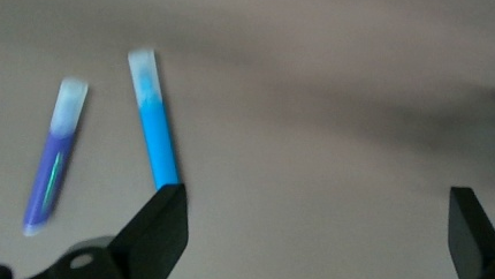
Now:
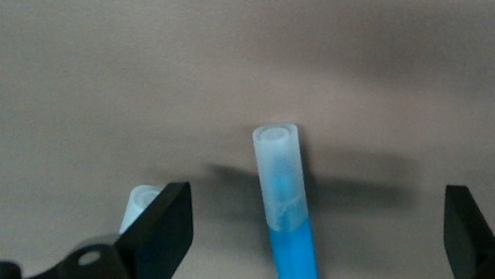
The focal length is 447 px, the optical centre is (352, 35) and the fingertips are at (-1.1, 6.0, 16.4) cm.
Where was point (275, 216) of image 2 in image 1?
[141, 100]
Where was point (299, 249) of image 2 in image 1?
[156, 118]
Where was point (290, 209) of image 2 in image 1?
[149, 96]
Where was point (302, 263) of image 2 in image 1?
[158, 128]
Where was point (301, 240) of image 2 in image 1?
[157, 112]
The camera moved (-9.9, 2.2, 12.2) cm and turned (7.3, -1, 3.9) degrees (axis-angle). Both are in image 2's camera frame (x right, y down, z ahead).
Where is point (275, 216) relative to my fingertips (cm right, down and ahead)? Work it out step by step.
In image 1: (141, 100)
Lens distortion: small
Corrected for the turn = (141, 100) rotated by (-7.3, 1, -3.9) degrees = (151, 173)
Disparity in x = 151 - 275 = -124 px
Pixels from centre = 151 - 352 = -201 px
Depth = (focal length * move right - pixels from centre * move ahead) / disparity = (447 * (-9.9) - (-201) * 12.2) / (-124) = (-4425.3 - (-2452.2)) / (-124) = -1973.1 / (-124) = 15.9 cm
Right of the camera = (x - centre x) * depth / focal length = (275 - 352) * 15.9 / 447 = -2.7 cm
Down from the camera = (y - centre y) * depth / focal length = (216 - 35) * 15.9 / 447 = 6.4 cm
Offset = (right, down, depth) - fingertips = (-2.7, 6.4, 15.9) - (-1.1, 6.0, 16.4) = (-1.6, 0.4, -0.5) cm
Between the fingers? yes
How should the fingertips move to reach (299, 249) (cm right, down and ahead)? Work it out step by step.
In image 1: (156, 118)
Lens distortion: small
Corrected for the turn = (156, 118) rotated by (-7.3, 1, -3.9) degrees = (167, 191)
Disparity in x = 167 - 299 = -132 px
Pixels from centre = 167 - 352 = -185 px
Depth = (focal length * move right - pixels from centre * move ahead) / disparity = (447 * (-9.9) - (-185) * 12.2) / (-132) = (-4425.3 - (-2257)) / (-132) = -2168.3 / (-132) = 16.4 cm
Right of the camera = (x - centre x) * depth / focal length = (299 - 352) * 16.4 / 447 = -1.9 cm
Down from the camera = (y - centre y) * depth / focal length = (249 - 35) * 16.4 / 447 = 7.9 cm
Offset = (right, down, depth) - fingertips = (-1.9, 7.9, 16.4) - (-1.1, 6.0, 16.4) = (-0.8, 1.9, 0.0) cm
Between the fingers? no
